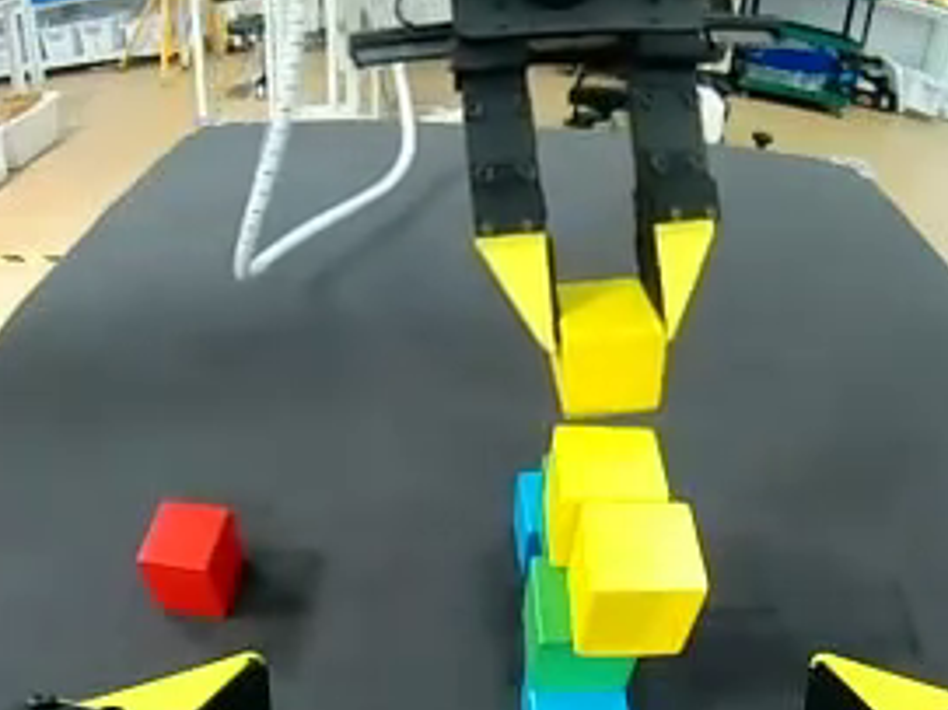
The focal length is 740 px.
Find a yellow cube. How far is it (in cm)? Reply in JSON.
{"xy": [638, 557], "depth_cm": 18.1}
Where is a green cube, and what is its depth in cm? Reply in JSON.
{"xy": [554, 669], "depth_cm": 20.4}
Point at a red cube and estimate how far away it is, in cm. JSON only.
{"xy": [187, 557], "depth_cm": 23.3}
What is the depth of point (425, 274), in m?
0.446
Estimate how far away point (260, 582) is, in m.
0.264
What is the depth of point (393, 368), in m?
0.372
